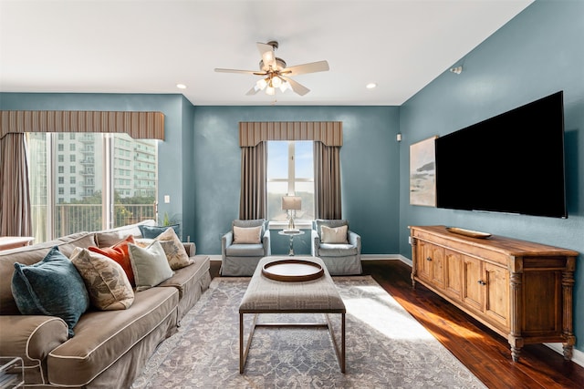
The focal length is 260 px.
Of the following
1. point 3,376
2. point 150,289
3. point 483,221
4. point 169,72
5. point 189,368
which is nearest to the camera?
point 3,376

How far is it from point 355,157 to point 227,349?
148 inches

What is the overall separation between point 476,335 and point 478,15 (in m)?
2.86

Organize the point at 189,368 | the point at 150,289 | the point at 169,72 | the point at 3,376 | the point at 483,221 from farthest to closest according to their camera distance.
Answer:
1. the point at 169,72
2. the point at 483,221
3. the point at 150,289
4. the point at 189,368
5. the point at 3,376

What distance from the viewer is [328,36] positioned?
106 inches

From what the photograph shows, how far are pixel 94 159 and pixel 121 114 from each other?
111 cm

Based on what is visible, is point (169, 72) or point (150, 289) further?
point (169, 72)

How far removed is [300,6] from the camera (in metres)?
2.25

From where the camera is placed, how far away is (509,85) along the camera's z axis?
2475 millimetres

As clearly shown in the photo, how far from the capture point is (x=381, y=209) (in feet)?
15.9

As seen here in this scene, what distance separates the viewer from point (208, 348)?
210 cm

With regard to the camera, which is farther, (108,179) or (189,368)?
(108,179)

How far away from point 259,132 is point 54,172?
11.7 feet

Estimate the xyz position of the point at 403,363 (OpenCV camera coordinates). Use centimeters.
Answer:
(82, 124, 192)

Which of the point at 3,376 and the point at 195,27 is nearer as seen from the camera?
the point at 3,376

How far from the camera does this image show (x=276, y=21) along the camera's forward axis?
2.44 m

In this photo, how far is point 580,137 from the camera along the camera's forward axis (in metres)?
1.90

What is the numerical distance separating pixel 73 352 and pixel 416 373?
6.84ft

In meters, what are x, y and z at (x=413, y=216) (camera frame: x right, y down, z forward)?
(2.03, 0.36, 4.34)

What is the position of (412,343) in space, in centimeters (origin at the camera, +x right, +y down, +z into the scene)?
(100, 124, 216)

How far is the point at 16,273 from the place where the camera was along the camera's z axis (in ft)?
4.83

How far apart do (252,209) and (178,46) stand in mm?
2717

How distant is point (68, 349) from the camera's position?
1.36 m
